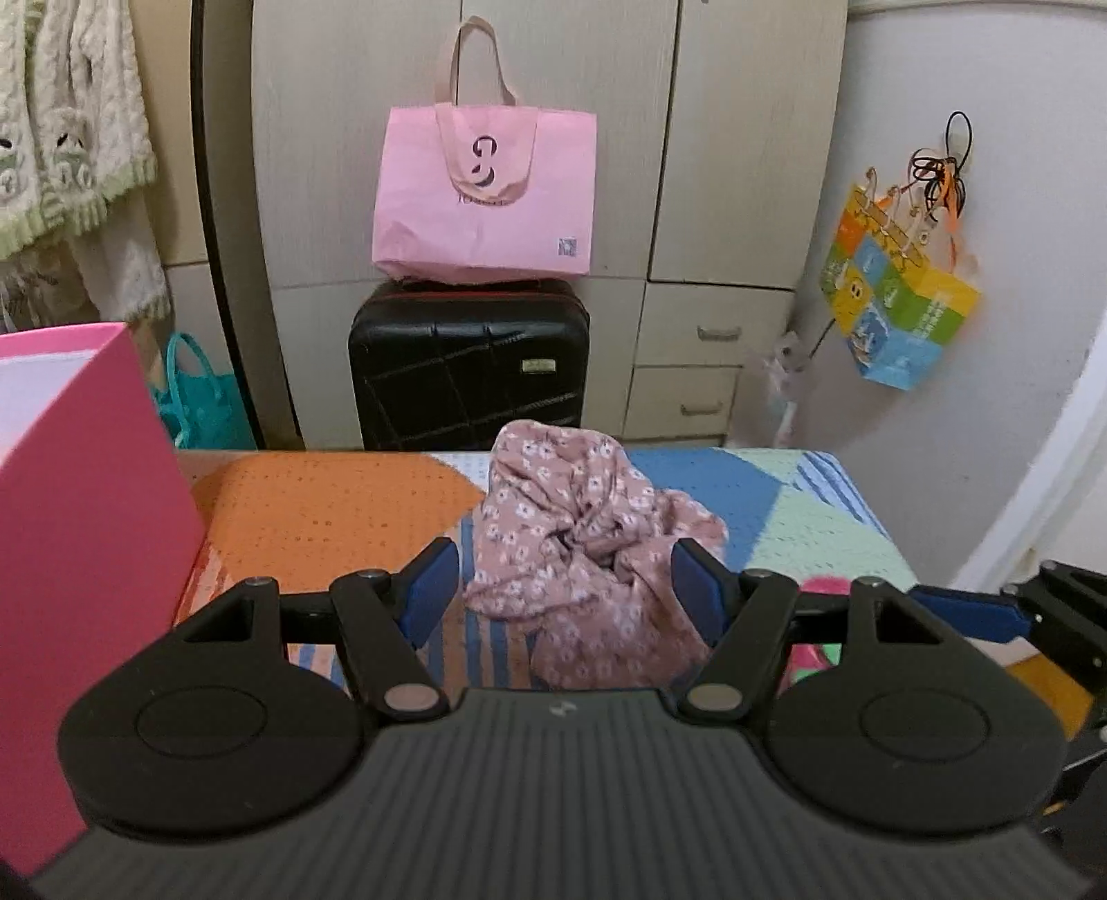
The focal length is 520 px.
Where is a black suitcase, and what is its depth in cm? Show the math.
Pixel: (447, 363)
Edges: (351, 367), (587, 363)
Size in the image = √((587 - 351)² + (367 - 363)²) = 236 px
Real size ≈ 34.7 cm
Depth = focal length · real size / size in the image = 520 · 34.7 / 236 = 76.5 cm
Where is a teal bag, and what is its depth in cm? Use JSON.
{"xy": [201, 410], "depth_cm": 74.8}
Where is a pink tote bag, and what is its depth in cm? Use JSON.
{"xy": [486, 195], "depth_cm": 68.2}
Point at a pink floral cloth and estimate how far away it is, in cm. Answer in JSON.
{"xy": [574, 536], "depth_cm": 18.4}
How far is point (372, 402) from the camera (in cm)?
73.9
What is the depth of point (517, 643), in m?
0.184
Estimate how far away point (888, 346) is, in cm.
59.2
